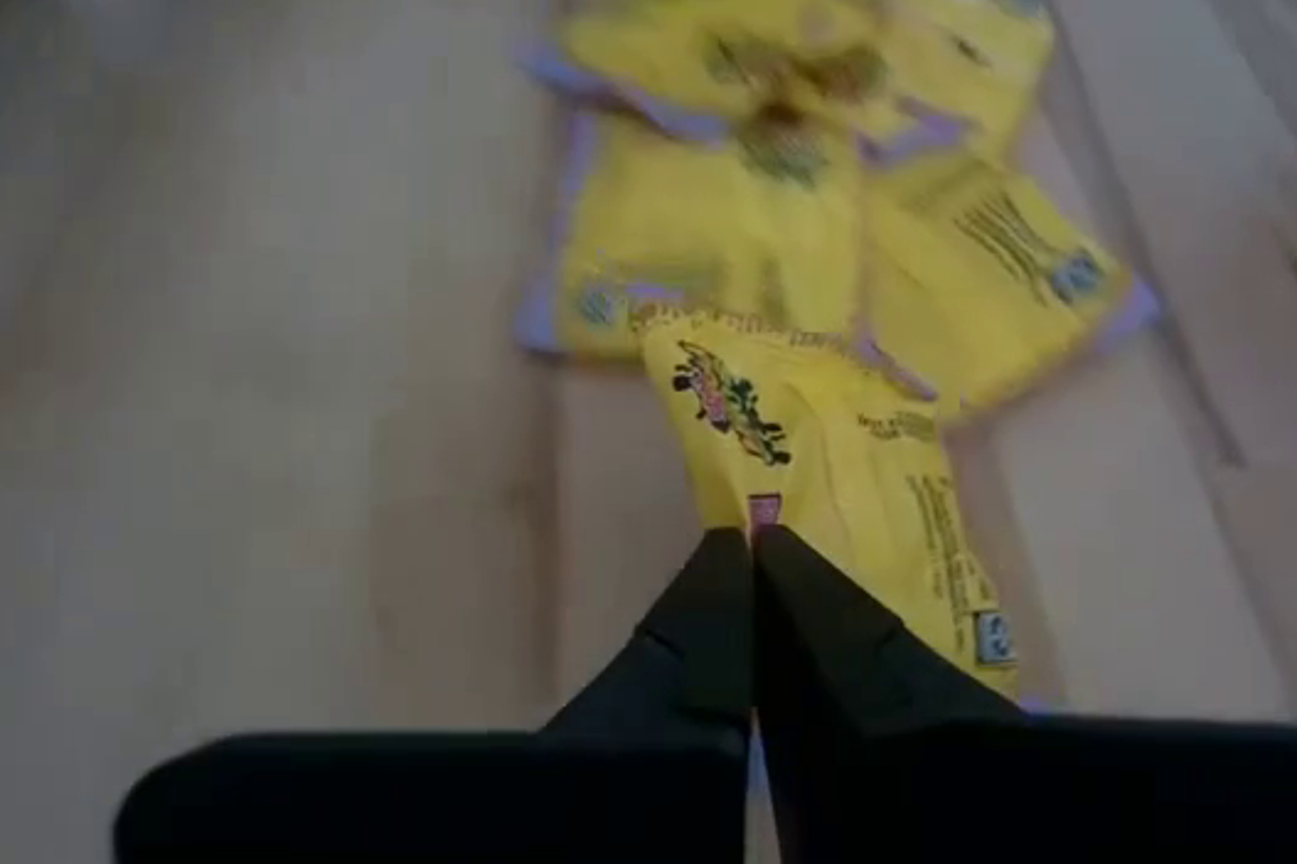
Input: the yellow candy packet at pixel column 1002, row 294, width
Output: Something like 6.4 centimetres.
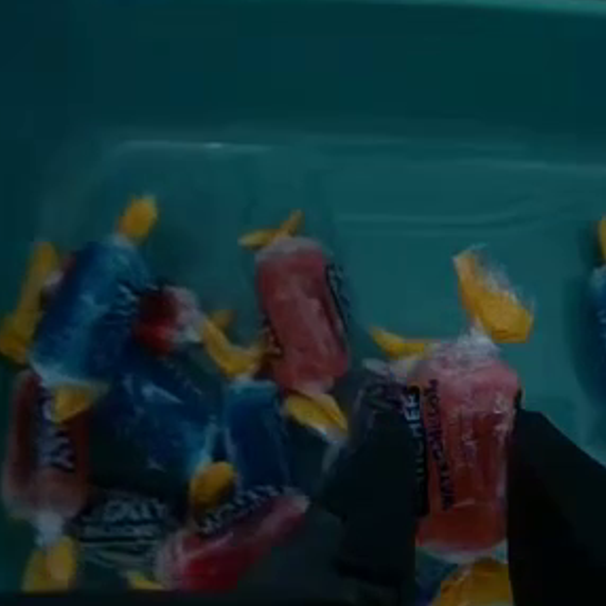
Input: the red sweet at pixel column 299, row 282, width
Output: Something like 1.8 centimetres.
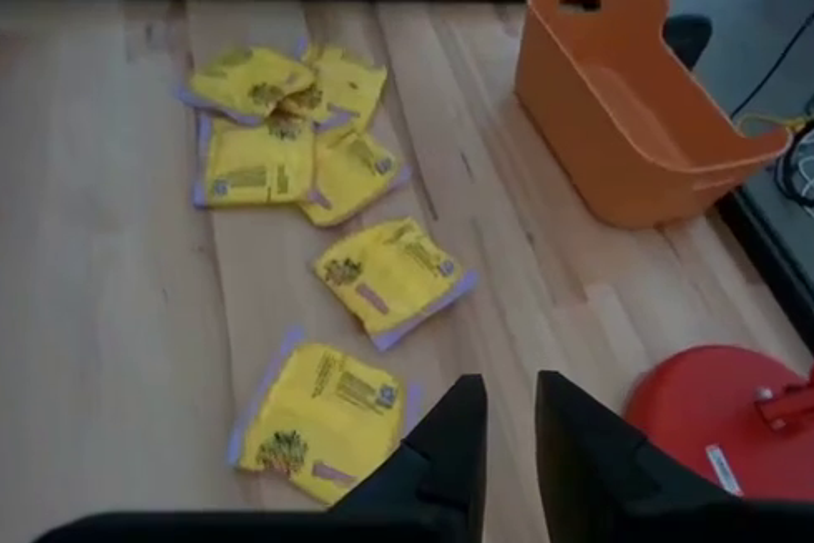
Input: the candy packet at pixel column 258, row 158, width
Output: Something like 7.5 centimetres.
